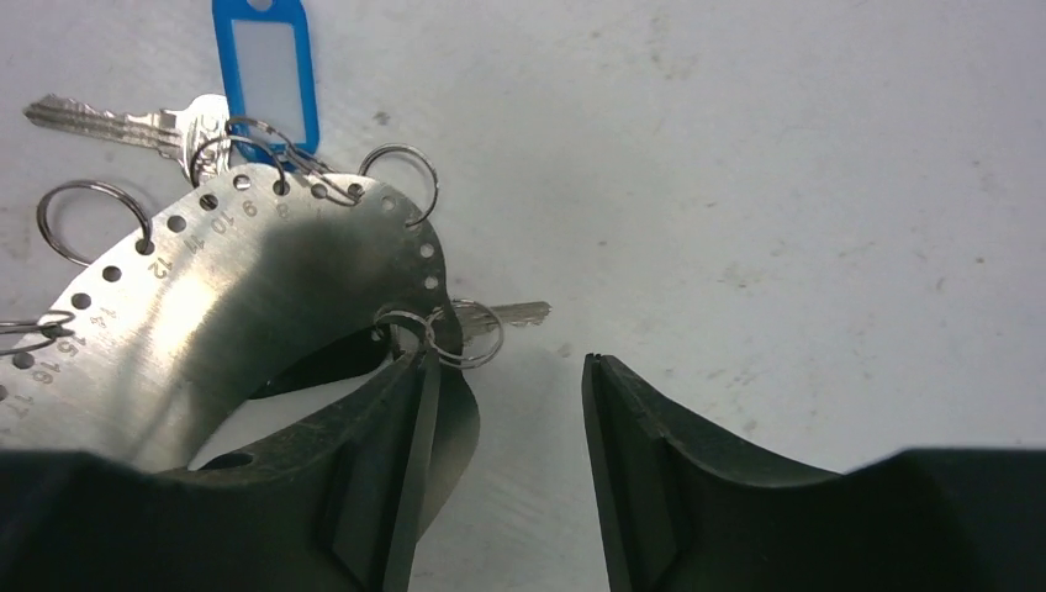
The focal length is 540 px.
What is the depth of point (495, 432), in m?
0.179
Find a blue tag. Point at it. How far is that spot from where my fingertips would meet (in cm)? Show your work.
Where the fingertips would meet: at (508, 361), depth: about 14.9 cm
Blue tag: at (259, 62), depth: about 14.3 cm
Ahead = object depth - fingertip depth = 14.3 - 14.9 = -0.6 cm
Right of the fingertips: about -6.7 cm
Down from the fingertips: about -8.1 cm
Total distance = sqrt(ahead^2 + right^2 + down^2) = sqrt((-0.6)^2 + (-6.7)^2 + (-8.1)^2) = 10.5 cm
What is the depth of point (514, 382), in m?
0.179
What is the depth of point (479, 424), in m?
0.176
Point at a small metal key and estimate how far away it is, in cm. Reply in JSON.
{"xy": [168, 130], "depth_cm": 13.8}
